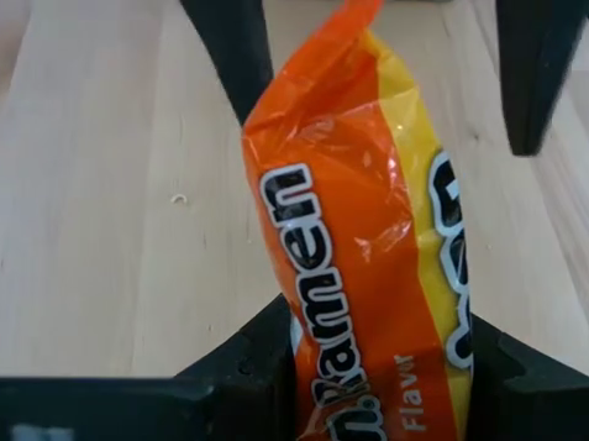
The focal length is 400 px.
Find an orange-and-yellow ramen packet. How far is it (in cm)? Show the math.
Pixel: (359, 235)
Opposite edges: (267, 247), (460, 211)
Apparent size = sqrt((460 - 267)**2 + (247 - 211)**2) = 196 px
Real size ~ 3.1 cm
Distance = focal length * real size / apparent size = 400 * 3.1 / 196 = 6.3 cm
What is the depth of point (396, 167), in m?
0.060
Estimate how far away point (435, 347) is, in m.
0.065
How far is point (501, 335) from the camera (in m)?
0.073
